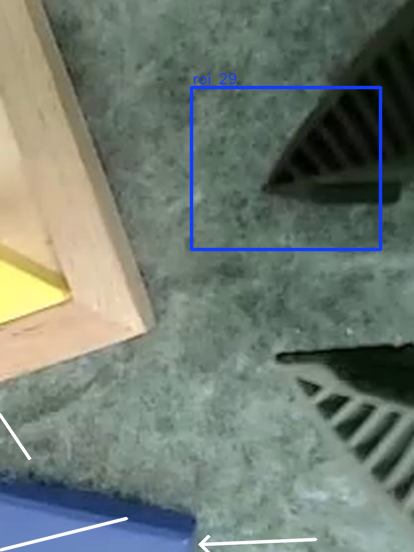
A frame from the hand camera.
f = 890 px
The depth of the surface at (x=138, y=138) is 6 inches.
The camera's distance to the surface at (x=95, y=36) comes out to 6 inches.
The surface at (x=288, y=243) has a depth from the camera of 6 inches.
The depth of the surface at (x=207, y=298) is 6 inches.
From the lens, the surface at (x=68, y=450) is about 6 inches away.
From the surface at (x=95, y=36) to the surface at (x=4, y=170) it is 1 inch.
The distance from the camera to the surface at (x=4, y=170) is 6 inches.
